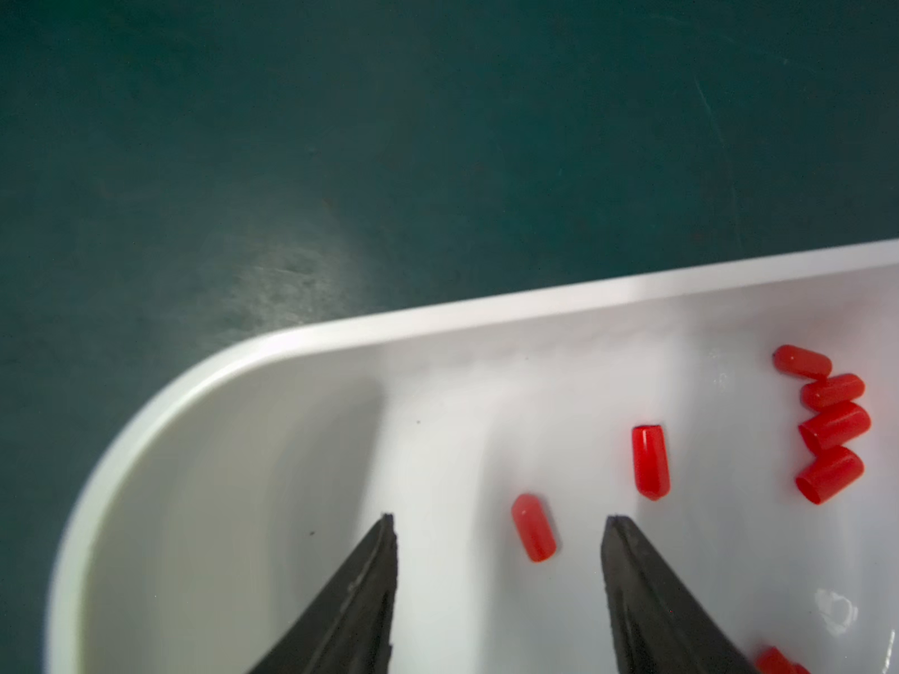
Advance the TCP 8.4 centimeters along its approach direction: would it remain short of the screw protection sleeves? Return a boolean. false
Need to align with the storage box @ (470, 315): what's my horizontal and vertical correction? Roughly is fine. 1 centimeter left / 5 centimeters up
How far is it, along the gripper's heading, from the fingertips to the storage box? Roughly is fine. 2 centimeters
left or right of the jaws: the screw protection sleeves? right
